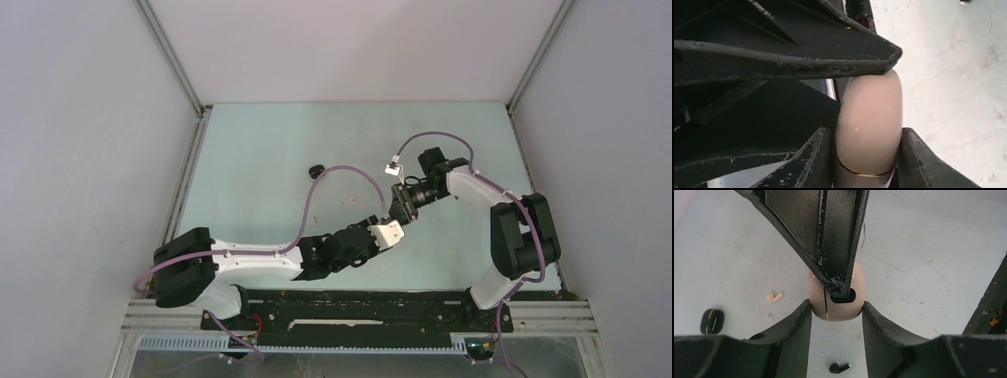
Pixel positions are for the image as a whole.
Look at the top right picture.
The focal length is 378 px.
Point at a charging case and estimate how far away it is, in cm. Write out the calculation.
Position in the image: (869, 117)
Edge pixels: (836, 134), (899, 142)
Size in pixels = sqrt((899 - 836)**2 + (142 - 134)**2) = 64 px
Actual size ~ 2.1 cm
Distance = focal length * actual size / size in pixels = 378 * 2.1 / 64 = 12.4 cm
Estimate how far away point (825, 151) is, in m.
0.122
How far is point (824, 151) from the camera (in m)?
0.121
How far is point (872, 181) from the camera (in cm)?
12.5
